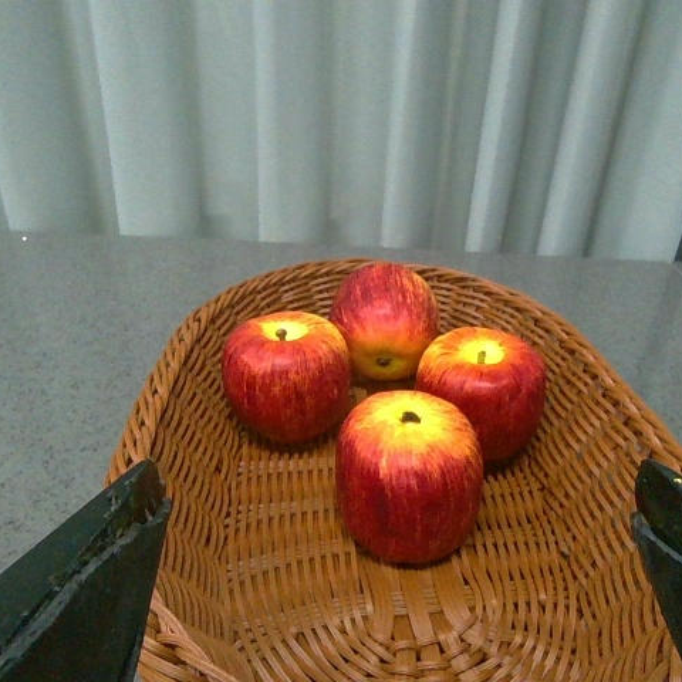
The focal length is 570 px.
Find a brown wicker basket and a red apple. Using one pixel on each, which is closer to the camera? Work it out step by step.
Brown wicker basket: pixel (267, 593), depth ≈ 23.9 cm
Red apple: pixel (485, 370), depth ≈ 28.3 cm
Comparison: 23.9 < 28.3
Closer: brown wicker basket
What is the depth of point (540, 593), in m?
0.243
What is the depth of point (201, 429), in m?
0.297
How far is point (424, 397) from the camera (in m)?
0.270
